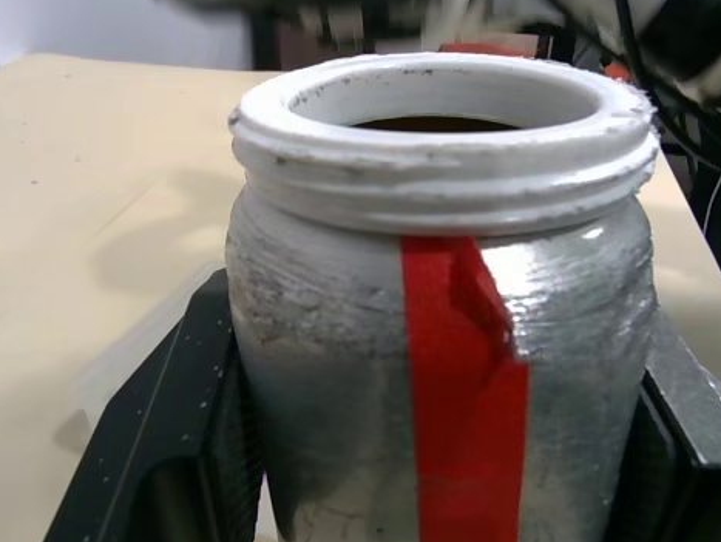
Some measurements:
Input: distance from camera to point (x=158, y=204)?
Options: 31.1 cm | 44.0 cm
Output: 44.0 cm
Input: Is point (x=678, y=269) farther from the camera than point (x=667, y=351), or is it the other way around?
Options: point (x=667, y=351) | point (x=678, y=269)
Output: point (x=678, y=269)
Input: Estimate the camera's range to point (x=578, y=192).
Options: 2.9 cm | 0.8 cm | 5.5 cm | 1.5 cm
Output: 5.5 cm
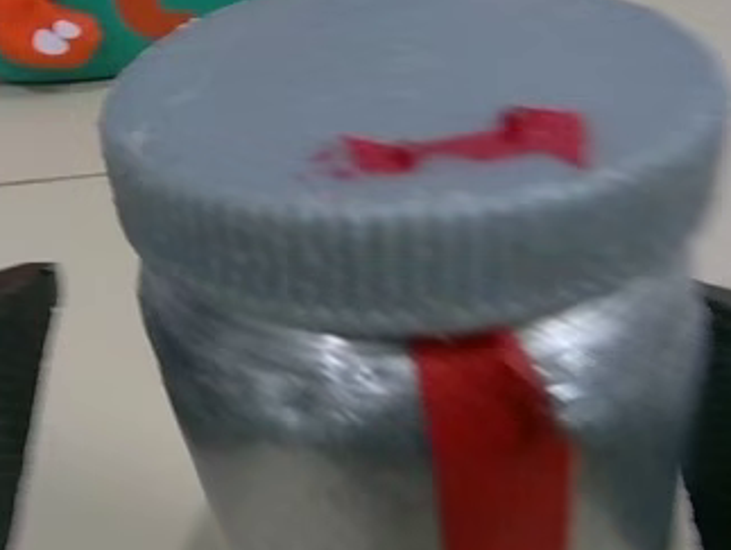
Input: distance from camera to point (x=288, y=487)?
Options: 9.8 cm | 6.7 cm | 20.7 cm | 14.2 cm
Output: 6.7 cm
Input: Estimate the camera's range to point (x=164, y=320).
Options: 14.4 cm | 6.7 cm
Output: 6.7 cm
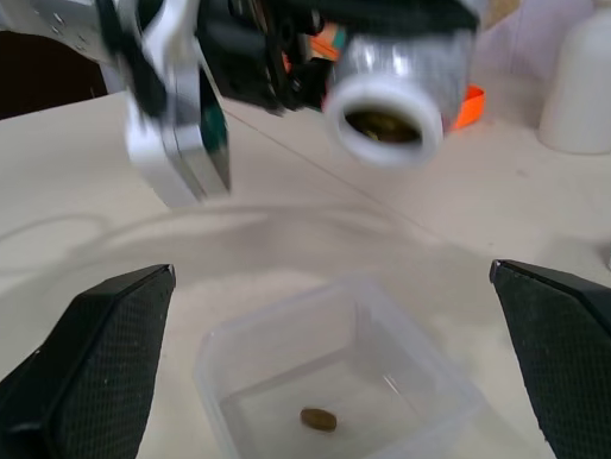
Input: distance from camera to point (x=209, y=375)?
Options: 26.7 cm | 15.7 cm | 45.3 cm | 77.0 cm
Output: 26.7 cm
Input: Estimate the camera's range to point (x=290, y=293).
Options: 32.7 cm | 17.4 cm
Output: 32.7 cm
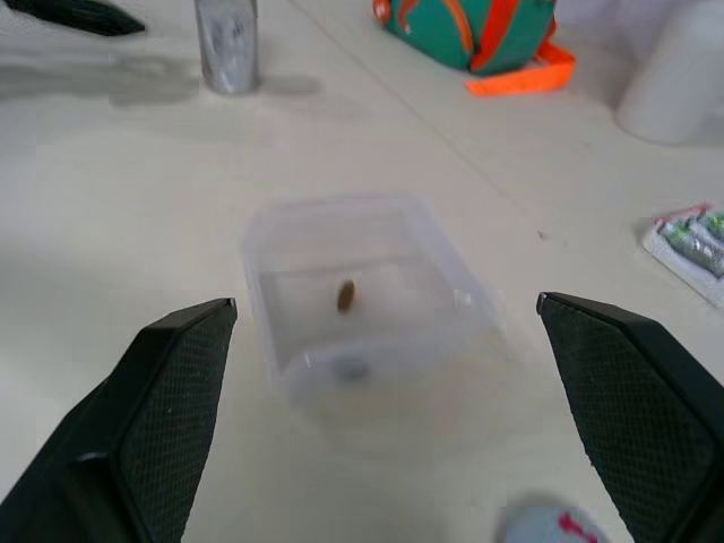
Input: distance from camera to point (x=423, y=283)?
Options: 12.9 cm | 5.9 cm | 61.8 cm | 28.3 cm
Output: 28.3 cm
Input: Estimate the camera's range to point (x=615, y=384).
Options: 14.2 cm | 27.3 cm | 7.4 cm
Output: 7.4 cm
